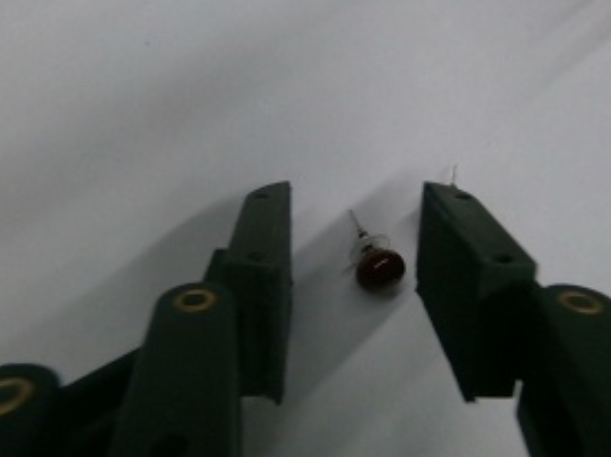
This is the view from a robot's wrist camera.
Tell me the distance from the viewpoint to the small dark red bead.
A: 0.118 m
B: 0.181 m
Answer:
A
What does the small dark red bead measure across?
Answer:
0.012 m
